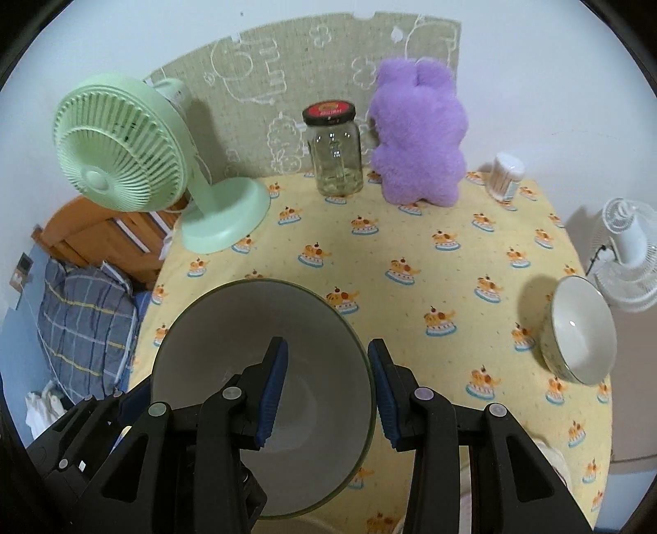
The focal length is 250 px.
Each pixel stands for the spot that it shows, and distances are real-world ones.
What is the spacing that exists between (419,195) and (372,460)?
1.108 feet

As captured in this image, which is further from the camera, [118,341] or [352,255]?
[118,341]

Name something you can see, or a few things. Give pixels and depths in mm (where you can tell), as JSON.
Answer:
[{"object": "table", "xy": [411, 247], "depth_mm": 317}, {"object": "large grey bowl", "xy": [246, 329], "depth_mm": 147}, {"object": "small white bowl", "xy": [579, 333]}]

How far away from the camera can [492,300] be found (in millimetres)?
261

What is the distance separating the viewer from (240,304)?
0.142 meters

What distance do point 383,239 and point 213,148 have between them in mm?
351

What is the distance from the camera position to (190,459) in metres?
0.065

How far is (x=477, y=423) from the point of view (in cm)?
6.4

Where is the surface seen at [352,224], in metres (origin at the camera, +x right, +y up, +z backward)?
(0.036, 0.080, -0.349)

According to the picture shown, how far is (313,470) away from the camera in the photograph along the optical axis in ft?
0.315

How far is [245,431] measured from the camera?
0.209 ft

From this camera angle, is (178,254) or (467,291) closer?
(467,291)

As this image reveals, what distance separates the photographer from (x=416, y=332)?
260mm

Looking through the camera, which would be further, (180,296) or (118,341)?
(118,341)

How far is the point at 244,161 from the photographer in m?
0.422

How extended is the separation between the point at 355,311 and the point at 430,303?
0.087m

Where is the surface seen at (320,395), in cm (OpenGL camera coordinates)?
(-0.3, -6.2, -12.9)

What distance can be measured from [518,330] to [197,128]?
58.0 centimetres
